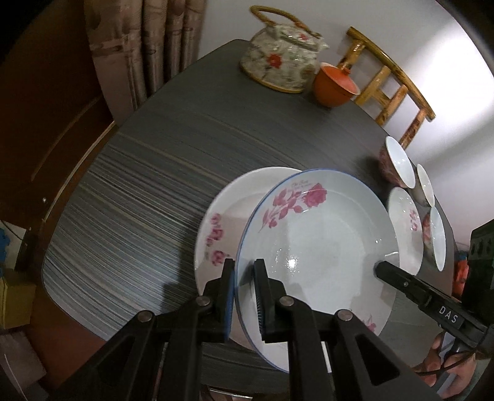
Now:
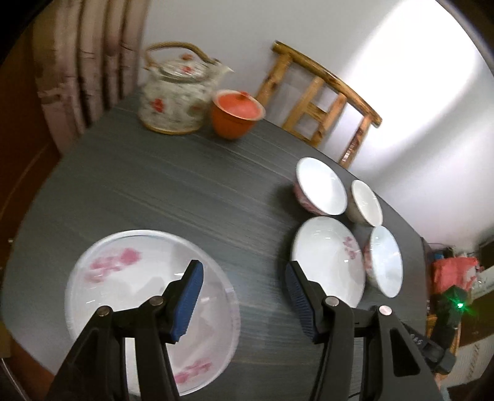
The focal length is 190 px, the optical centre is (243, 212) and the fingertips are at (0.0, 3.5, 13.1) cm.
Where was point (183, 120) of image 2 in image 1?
[295, 80]
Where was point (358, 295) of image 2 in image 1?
[418, 263]
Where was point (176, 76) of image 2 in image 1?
[294, 39]
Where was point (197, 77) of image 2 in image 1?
[312, 46]
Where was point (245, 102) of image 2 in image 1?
[347, 77]
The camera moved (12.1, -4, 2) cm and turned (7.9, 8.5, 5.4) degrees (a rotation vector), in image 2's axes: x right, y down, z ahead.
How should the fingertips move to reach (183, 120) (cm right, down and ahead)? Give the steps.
Same point in image 1: (295, 80)
Lens distortion: too large to triangulate
Depth ≈ 26.6 cm
Right of the camera ≈ -9.6 cm
Down from the camera ≈ -14.8 cm
Offset = (right, down, depth) - fingertips = (-9.6, -14.8, 26.6) - (0.0, 3.5, 13.1) = (-9.6, -18.3, 13.5) cm
Between the fingers? no
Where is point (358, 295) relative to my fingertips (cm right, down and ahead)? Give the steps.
Same point in image 1: (418, 263)
Lens distortion: too large to triangulate
Depth ≈ 26.0 cm
Right of the camera ≈ 19.7 cm
Down from the camera ≈ 14.1 cm
Offset = (right, down, depth) - fingertips = (19.7, 14.1, 26.0) - (0.0, 3.5, 13.1) = (19.7, 10.6, 12.9) cm
Between the fingers? no
